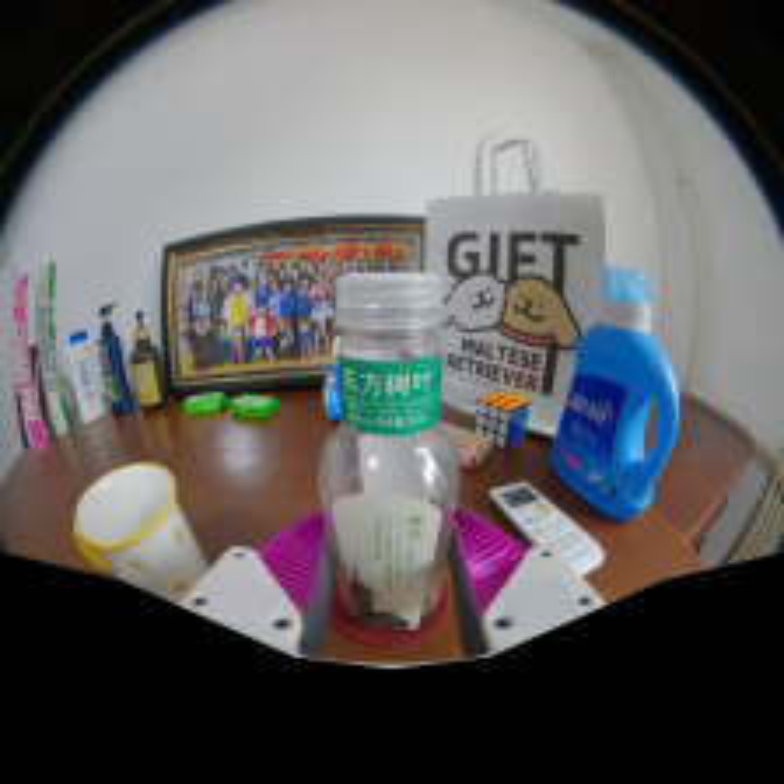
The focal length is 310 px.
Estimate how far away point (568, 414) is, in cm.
28.4
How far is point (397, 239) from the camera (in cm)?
57.7
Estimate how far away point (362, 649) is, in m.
0.14
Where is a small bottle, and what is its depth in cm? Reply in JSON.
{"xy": [386, 474], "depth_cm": 10.1}
